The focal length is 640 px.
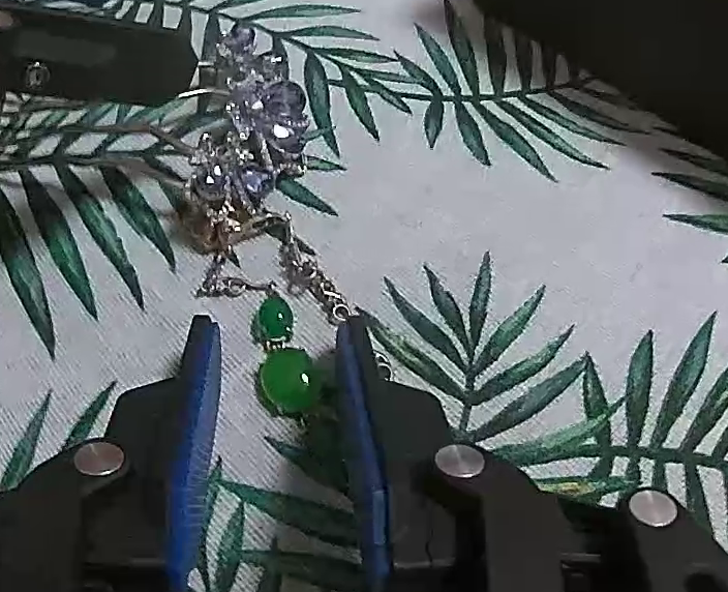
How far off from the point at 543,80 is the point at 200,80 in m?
0.104

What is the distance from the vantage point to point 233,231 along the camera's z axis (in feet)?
0.482

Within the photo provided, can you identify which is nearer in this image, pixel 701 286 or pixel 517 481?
pixel 517 481

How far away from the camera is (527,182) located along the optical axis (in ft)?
0.530

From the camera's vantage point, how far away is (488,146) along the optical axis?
0.167 meters

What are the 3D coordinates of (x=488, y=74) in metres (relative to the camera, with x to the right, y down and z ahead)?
(0.039, -0.065, 0.181)

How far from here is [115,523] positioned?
0.223 ft

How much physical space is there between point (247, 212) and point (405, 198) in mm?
39

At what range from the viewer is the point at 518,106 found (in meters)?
0.176

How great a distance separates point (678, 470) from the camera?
12.6cm

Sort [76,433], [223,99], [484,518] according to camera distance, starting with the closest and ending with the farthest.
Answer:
[484,518] < [76,433] < [223,99]

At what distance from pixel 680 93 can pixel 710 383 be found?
0.280 ft

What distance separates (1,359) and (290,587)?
0.078 m

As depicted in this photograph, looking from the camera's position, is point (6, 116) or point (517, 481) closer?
point (517, 481)

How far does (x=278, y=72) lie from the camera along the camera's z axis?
0.174 meters

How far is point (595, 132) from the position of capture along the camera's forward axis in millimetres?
173

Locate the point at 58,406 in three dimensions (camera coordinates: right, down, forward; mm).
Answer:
(-63, 25, 122)

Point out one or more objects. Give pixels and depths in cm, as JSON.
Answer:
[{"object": "green-stone pendant", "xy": [287, 378], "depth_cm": 12.8}]
